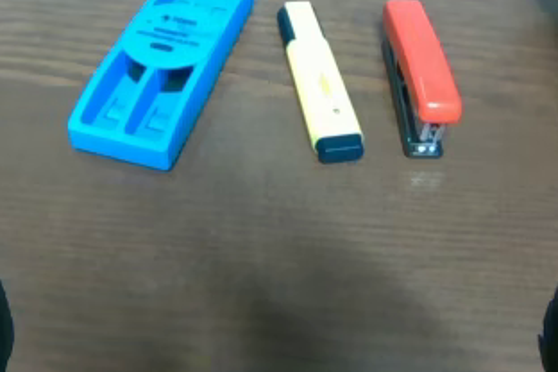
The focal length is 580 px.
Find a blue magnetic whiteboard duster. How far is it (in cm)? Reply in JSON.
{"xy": [158, 70], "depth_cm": 29.7}
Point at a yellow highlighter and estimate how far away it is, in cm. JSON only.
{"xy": [322, 93], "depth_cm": 30.4}
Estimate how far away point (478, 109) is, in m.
0.32
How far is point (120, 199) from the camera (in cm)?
27.1
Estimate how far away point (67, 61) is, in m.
0.33
